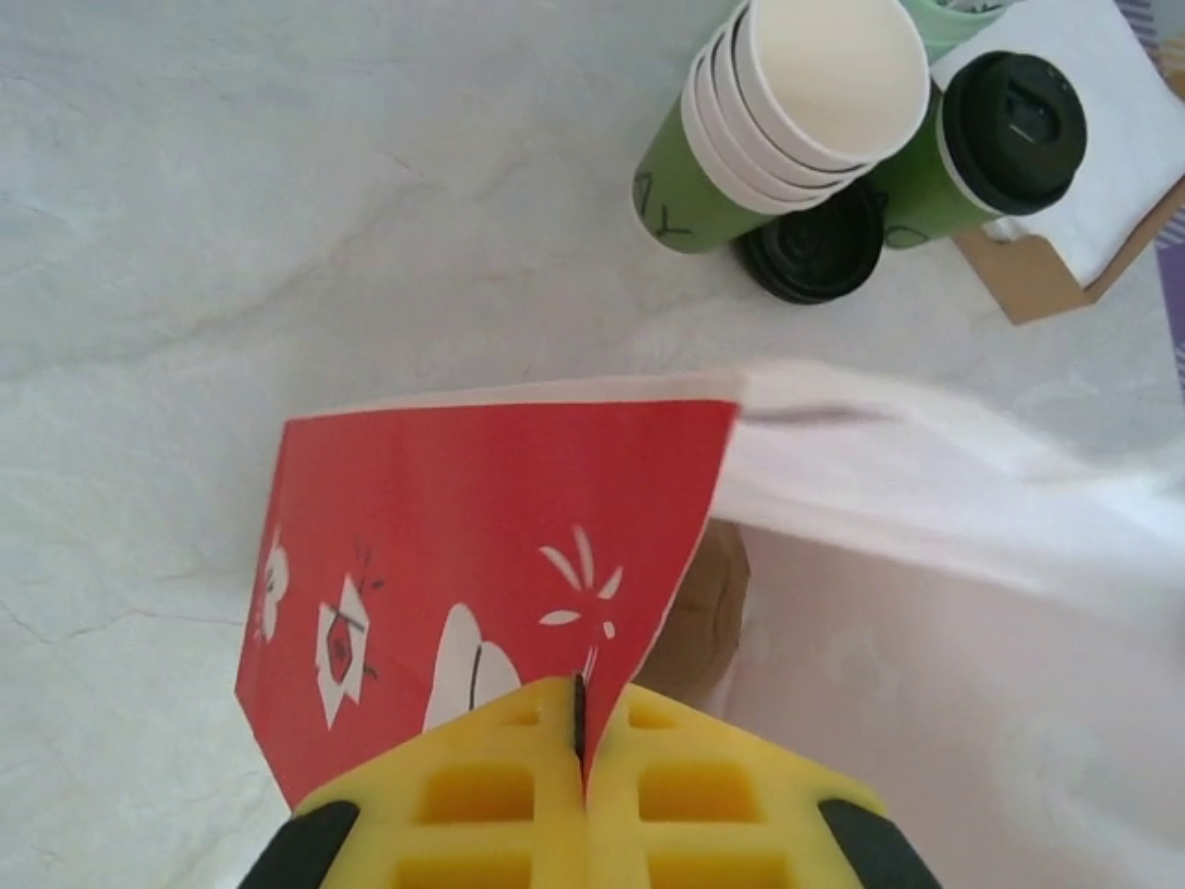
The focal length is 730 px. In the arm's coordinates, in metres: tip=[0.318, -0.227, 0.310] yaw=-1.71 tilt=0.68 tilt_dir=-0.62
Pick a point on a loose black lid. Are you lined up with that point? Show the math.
Loose black lid: pixel (815, 247)
Spot straight below the gripper: (381, 593)
Offset right in the picture ≈ 0.251 m
Offset up in the picture ≈ 0.204 m
Picture right, in the arm's axes = (cos(yaw), sin(yaw)) = (cos(-1.71), sin(-1.71)) = (-0.139, -0.990)
Picture up, in the arm's axes = (-sin(yaw), cos(yaw)) = (0.990, -0.139)
Move = offset right × picture right + offset up × picture up = 0.251 × (-0.139, -0.990) + 0.204 × (0.990, -0.139) = (0.167, -0.277) m
Target = tip + move = (0.318, -0.227) + (0.167, -0.277) = (0.485, -0.504) m
Length of the move = √(0.167² + (-0.277)²) = 0.323 m
Lined up (within 0.02 m)? 0.323 ≥ 0.02, so no
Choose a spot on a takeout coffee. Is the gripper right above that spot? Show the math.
Takeout coffee: pixel (991, 150)
Spot straight below the gripper: (381, 593)
Offset right in the picture ≈ 0.284 m
Offset up in the picture ≈ 0.221 m
Picture right, in the arm's axes = (cos(yaw), sin(yaw)) = (cos(-1.71), sin(-1.71)) = (-0.139, -0.990)
Picture up, in the arm's axes = (-sin(yaw), cos(yaw)) = (0.990, -0.139)
Move = offset right × picture right + offset up × picture up = 0.284 × (-0.139, -0.990) + 0.221 × (0.990, -0.139) = (0.179, -0.312) m
Target = tip + move = (0.318, -0.227) + (0.179, -0.312) = (0.497, -0.539) m
Length of the move = √(0.179² + (-0.312)²) = 0.360 m
Lined up (within 0.02 m)? 0.360 ≥ 0.02, so no
